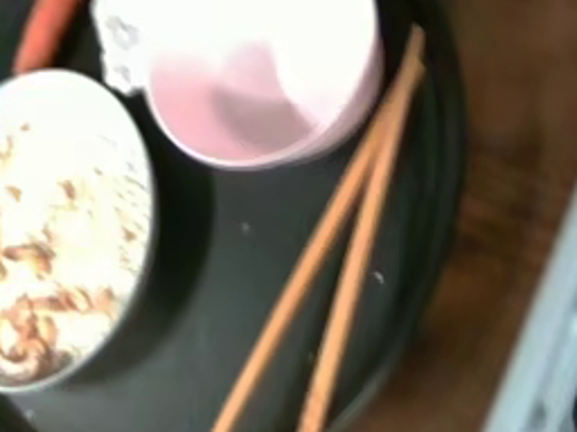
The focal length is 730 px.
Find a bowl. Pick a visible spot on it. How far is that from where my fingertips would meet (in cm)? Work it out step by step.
Where the fingertips would meet: at (210, 378), depth ~ 9.5 cm
Bowl: at (50, 100), depth ~ 45.1 cm
Forward = object depth - fingertip depth = 45.1 - 9.5 = 35.6 cm
Right of the fingertips ~ -9.9 cm
Down from the fingertips ~ -4.1 cm
Total distance = sqrt(forward**2 + right**2 + down**2) = sqrt(35.6**2 + (-9.9)**2 + (-4.1)**2) = 37.2 cm
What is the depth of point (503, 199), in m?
0.316
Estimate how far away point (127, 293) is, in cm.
38.2
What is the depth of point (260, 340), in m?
0.335
